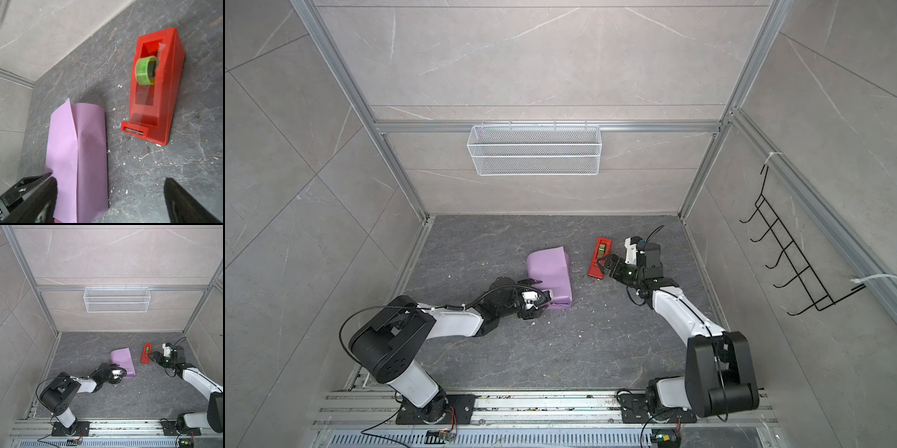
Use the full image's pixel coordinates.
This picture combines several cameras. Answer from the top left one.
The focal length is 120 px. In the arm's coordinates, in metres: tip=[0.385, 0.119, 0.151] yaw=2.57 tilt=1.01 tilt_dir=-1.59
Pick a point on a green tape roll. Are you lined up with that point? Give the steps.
Green tape roll: pixel (145, 70)
Going straight down, the gripper lands at: (167, 169)
Gap right in the image ≈ 0.013 m (measured in the arm's xy plane; from this camera angle, the point appears left of the landing spot)
Gap up in the image ≈ 0.122 m
Image right, in the arm's axes = (cos(yaw), sin(yaw)) = (cos(2.57), sin(2.57)) = (-0.841, 0.541)
Image up, in the arm's axes = (-sin(yaw), cos(yaw)) = (-0.541, -0.841)
Move = gap right × image right + gap up × image up = 0.013 × (-0.841, 0.541) + 0.122 × (-0.541, -0.841) = (-0.077, -0.096) m
Goal = tip + move = (0.385, 0.119) + (-0.077, -0.096) = (0.308, 0.023) m
Length of the move = √((-0.077)² + (-0.096)²) = 0.123 m
Lined up (within 0.02 m)? 0.123 ≥ 0.02, so no
